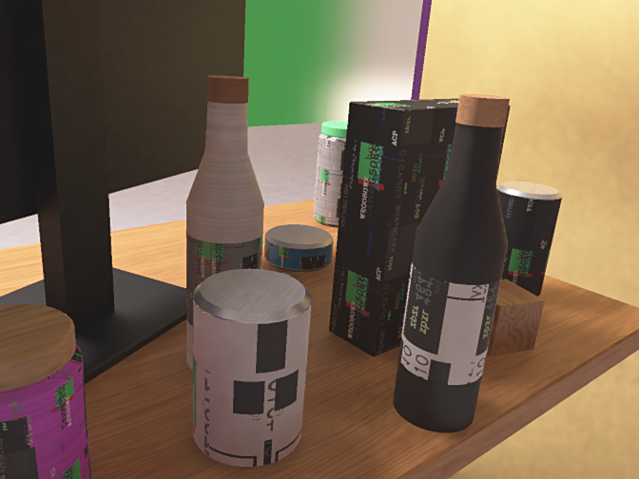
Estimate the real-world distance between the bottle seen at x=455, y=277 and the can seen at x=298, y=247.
31 cm
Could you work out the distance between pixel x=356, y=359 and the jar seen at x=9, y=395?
30 cm
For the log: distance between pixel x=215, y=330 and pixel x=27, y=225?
256 cm
